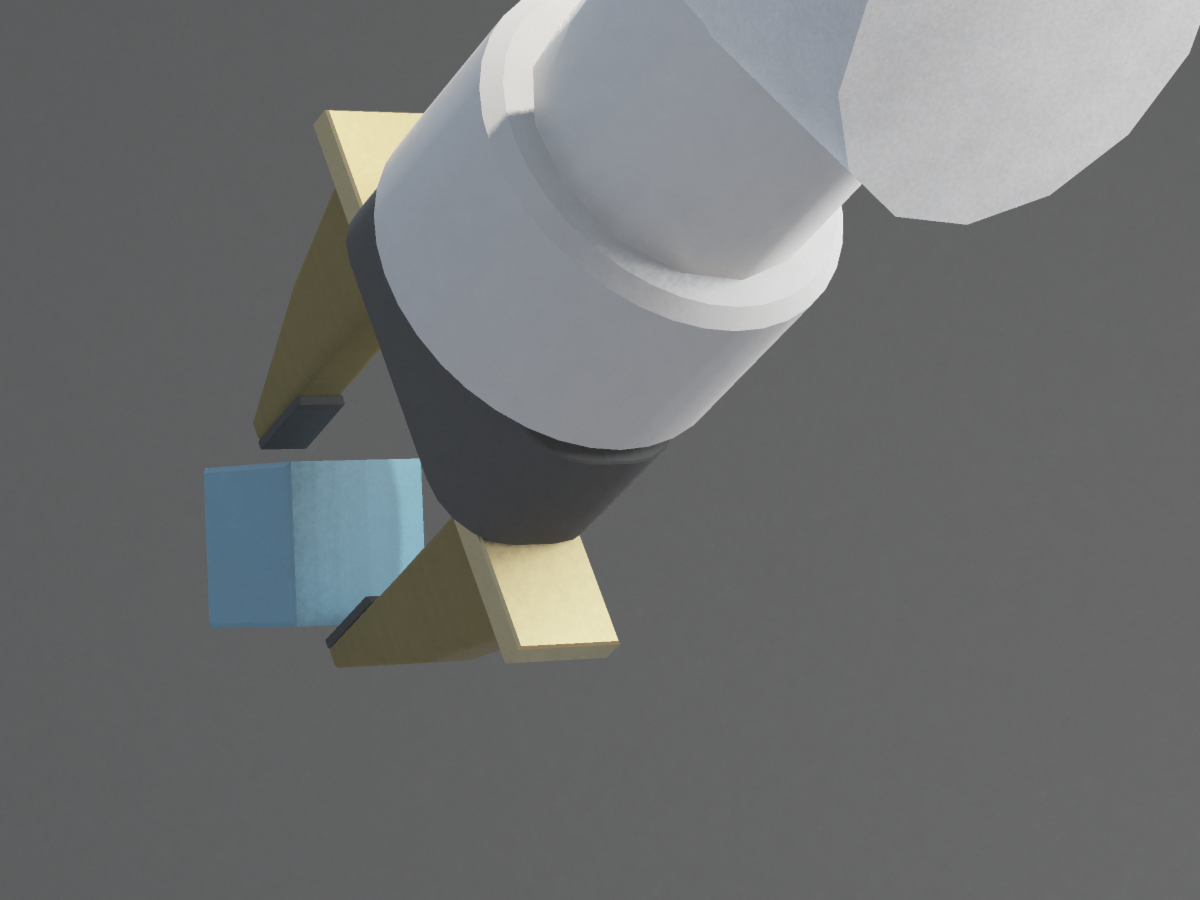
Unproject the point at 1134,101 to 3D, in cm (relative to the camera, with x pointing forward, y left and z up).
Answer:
(71.5, -8.8, 5.7)

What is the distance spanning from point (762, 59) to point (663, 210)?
4.8 centimetres

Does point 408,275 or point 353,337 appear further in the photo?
point 353,337

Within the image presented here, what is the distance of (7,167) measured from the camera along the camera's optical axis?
1.267 metres

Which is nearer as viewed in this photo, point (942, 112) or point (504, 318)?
point (942, 112)

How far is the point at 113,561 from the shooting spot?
1.144 meters

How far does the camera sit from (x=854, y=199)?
50.08 inches

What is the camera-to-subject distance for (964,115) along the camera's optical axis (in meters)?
0.694

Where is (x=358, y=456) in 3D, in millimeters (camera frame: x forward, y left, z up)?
(1179, 65, -2)

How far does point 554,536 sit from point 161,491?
0.382 metres

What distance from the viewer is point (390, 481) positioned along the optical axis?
2.796 feet

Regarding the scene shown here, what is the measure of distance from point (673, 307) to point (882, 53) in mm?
85

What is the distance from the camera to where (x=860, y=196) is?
1.273 metres

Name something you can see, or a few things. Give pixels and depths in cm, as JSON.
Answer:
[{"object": "block", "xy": [307, 538], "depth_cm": 84.0}]

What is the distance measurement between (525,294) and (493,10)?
0.597 meters

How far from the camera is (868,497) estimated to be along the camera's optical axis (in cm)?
117.5

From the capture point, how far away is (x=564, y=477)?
0.779 metres

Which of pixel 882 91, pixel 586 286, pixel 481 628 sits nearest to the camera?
pixel 882 91
